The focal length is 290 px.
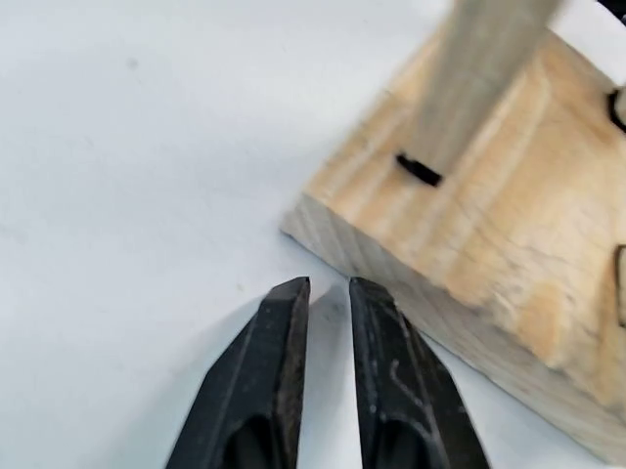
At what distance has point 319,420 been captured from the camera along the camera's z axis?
0.090m

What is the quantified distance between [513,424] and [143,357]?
0.417 ft

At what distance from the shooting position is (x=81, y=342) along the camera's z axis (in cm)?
8.3

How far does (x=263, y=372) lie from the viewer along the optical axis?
0.197ft

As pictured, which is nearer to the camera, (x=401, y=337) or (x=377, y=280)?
(x=401, y=337)

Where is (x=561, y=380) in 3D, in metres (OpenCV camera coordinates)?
(0.069, 0.036, 0.085)

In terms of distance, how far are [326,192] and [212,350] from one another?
59mm

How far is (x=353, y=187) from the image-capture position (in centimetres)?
8.8

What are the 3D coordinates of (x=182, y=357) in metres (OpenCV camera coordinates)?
(-0.042, 0.030, 0.089)

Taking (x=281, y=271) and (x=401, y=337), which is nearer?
(x=401, y=337)

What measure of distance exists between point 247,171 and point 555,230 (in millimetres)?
112

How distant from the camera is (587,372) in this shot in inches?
3.33

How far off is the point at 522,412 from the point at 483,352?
3.9 centimetres

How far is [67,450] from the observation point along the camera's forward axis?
7.4 centimetres

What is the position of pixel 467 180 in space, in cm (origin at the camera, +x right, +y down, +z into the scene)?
(4.9, -2.5, 9.9)

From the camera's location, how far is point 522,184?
4.18 inches

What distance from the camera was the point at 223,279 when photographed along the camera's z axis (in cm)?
9.9

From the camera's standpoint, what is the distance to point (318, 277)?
0.351ft

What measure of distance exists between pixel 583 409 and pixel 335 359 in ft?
0.258
